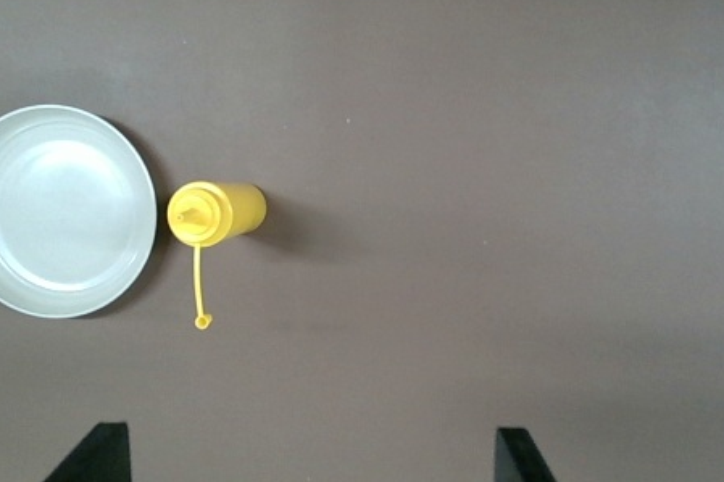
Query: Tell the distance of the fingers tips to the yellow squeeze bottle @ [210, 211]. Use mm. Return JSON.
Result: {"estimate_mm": 298}
